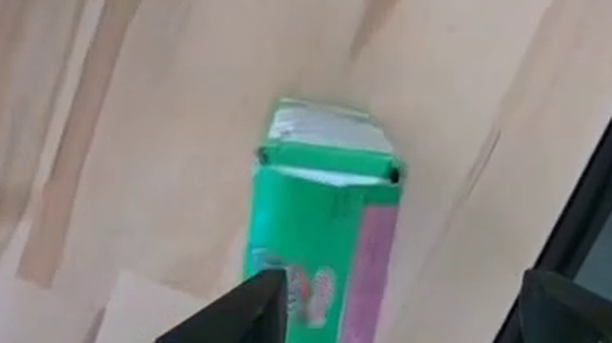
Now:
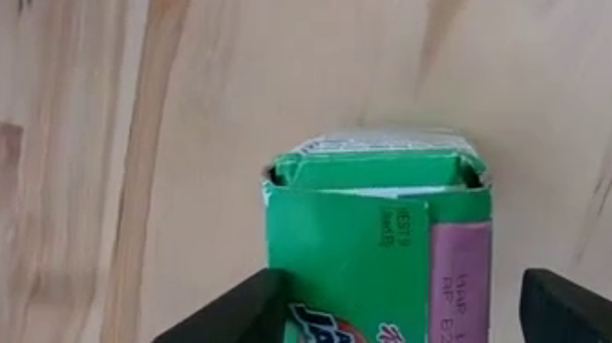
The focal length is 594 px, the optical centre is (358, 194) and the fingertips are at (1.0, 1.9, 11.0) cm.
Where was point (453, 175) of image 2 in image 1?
[384, 172]
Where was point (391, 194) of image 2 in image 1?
[342, 183]
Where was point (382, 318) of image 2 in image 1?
[321, 265]
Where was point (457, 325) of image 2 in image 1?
[368, 274]
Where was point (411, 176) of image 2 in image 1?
[356, 167]
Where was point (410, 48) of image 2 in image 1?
[344, 37]
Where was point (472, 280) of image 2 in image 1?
[382, 245]
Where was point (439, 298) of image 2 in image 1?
[360, 255]
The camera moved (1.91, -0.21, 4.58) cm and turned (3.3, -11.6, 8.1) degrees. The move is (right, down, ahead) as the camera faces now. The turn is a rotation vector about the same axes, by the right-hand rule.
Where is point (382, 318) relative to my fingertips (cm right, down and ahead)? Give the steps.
In image 1: (321, 265)
Lens distortion: small
Without the rotation = (321, 265) rotated by (-3.3, 11.6, -8.1) degrees = (455, 297)
Disparity in x = 455 - 382 = 73 px
Pixels from centre = 455 - 358 = 97 px
Depth = (focal length * move right - pixels from centre * move ahead) / disparity = (594 * 1.91 - 97 * 4.58) / 73 = (1134.54 - 444.26) / 73 = 690.28 / 73 = 9.5 cm
Right of the camera = (x - centre x) * depth / focal length = (382 - 358) * 9.5 / 594 = 0.4 cm
Down from the camera = (y - centre y) * depth / focal length = (318 - 194) * 9.5 / 594 = 2.0 cm
Offset = (right, down, depth) - fingertips = (0.4, 2.0, 9.5) - (1.0, 1.9, 11.0) = (-0.6, 0.1, -1.5) cm
Is that point where the fingertips would close? yes
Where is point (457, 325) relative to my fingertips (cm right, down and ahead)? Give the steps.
In image 1: (368, 274)
Lens distortion: small
Without the rotation = (368, 274) rotated by (-3.3, 11.6, -8.1) degrees = (505, 301)
Disparity in x = 505 - 457 = 48 px
Pixels from centre = 505 - 358 = 147 px
Depth = (focal length * move right - pixels from centre * move ahead) / disparity = (594 * 1.91 - 147 * 4.58) / 48 = (1134.54 - 673.26) / 48 = 461.28 / 48 = 9.6 cm
Right of the camera = (x - centre x) * depth / focal length = (457 - 358) * 9.6 / 594 = 1.6 cm
Down from the camera = (y - centre y) * depth / focal length = (325 - 194) * 9.6 / 594 = 2.1 cm
Offset = (right, down, depth) - fingertips = (1.6, 2.1, 9.6) - (1.0, 1.9, 11.0) = (0.6, 0.2, -1.4) cm
Is that point where the fingertips would close? yes
